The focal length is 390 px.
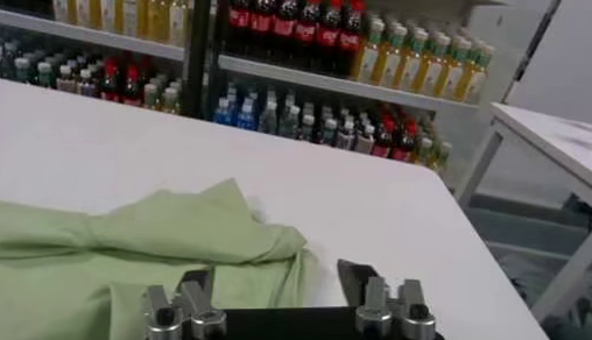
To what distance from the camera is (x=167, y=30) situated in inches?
48.07

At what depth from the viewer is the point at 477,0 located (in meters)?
1.503

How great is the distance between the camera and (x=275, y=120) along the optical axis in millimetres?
1349

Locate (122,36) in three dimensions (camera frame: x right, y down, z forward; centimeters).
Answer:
(-54.3, -41.7, 119.3)

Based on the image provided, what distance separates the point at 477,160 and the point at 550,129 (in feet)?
0.718

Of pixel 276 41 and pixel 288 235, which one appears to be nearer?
pixel 288 235

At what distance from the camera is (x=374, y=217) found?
0.476 m

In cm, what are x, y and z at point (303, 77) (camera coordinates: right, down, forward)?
(2.1, -29.7, 126.8)

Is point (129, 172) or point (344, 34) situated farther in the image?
point (344, 34)

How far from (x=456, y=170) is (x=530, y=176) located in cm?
88.2

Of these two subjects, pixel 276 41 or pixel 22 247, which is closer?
pixel 22 247

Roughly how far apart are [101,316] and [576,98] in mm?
2222

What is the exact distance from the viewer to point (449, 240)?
0.471 meters

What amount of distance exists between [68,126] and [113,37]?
32.52 inches

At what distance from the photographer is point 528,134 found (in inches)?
40.55

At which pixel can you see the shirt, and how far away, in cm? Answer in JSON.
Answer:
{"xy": [68, 263], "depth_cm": 30.1}

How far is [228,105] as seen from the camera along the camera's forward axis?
1.337 metres

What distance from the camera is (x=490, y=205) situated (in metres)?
2.253
